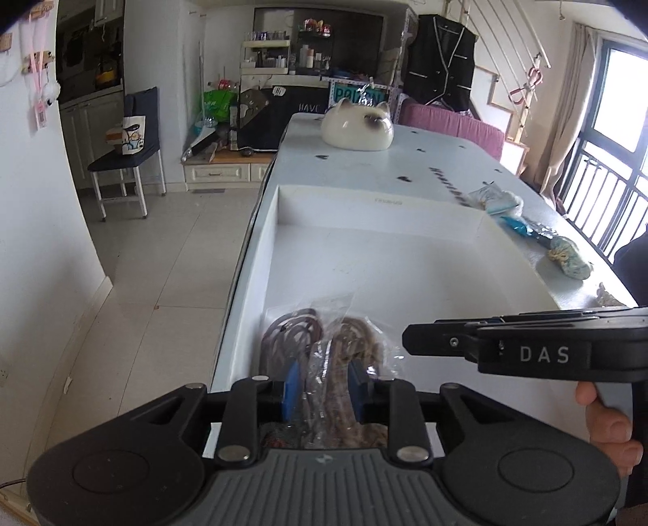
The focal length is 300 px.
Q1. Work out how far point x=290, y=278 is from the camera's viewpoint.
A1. 1 ft

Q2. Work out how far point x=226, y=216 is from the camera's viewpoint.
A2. 6 ft

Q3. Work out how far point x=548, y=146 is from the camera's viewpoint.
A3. 7 ft

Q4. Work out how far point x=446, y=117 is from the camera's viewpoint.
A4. 5 ft

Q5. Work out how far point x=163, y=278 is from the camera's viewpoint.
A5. 4 ft

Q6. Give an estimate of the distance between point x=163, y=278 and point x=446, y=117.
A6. 6 ft

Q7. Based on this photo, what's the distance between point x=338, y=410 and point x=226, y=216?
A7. 6 ft

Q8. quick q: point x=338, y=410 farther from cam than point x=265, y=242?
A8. No

